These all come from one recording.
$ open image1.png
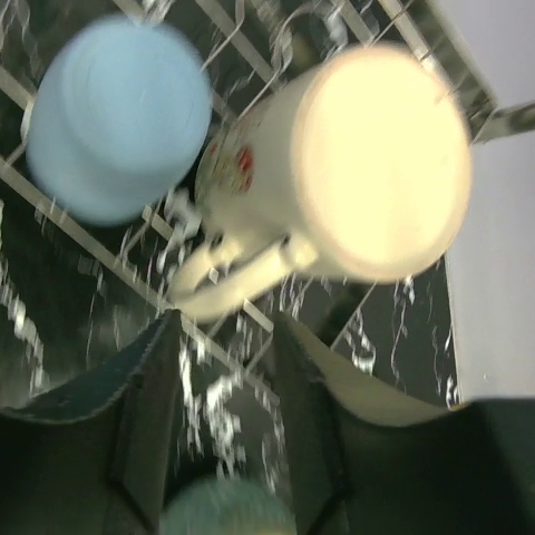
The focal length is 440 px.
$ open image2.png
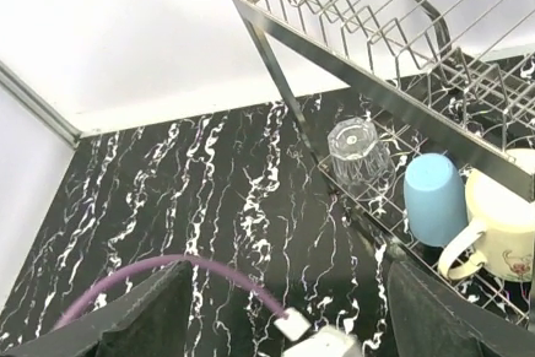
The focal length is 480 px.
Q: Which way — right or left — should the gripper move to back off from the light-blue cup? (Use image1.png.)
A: right
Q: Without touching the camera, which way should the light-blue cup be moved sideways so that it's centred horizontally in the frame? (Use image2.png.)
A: left
